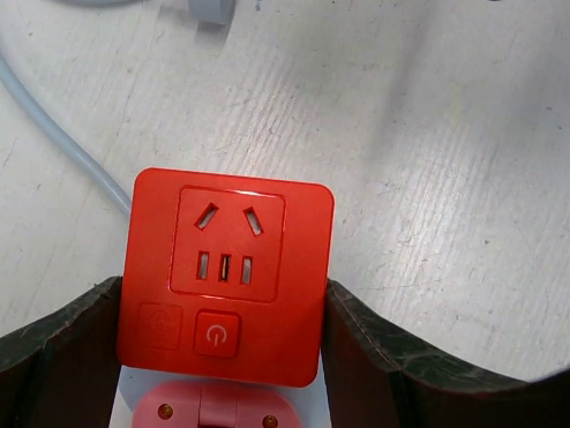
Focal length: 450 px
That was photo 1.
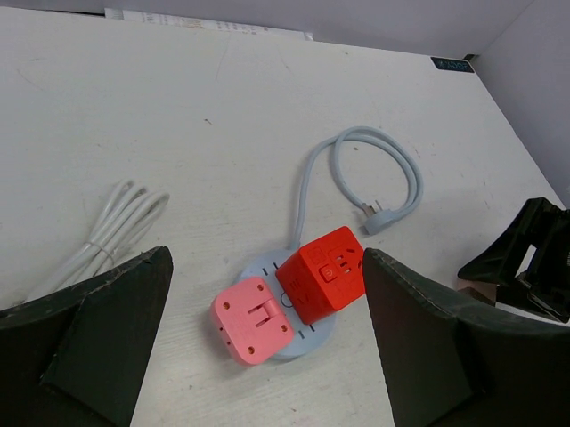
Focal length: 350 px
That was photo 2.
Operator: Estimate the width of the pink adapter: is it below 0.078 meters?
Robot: Yes.
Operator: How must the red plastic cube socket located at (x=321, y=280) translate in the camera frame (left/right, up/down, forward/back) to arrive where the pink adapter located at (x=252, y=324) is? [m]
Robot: Left 0.056 meters, then down 0.037 meters, then forward 0.006 meters.
